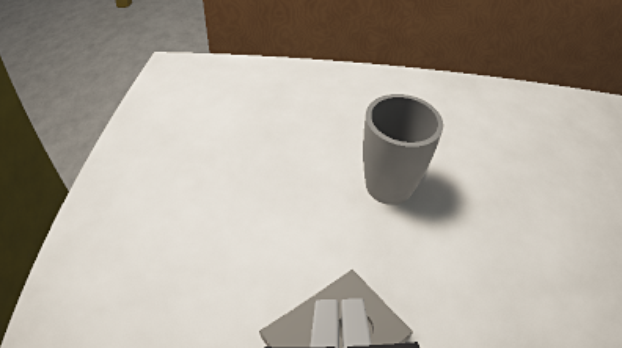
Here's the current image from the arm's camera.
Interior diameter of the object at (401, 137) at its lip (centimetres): 4.6 centimetres
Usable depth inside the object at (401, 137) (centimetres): 6.7 centimetres
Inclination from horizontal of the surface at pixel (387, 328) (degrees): 0 degrees
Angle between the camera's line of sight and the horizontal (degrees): 49 degrees
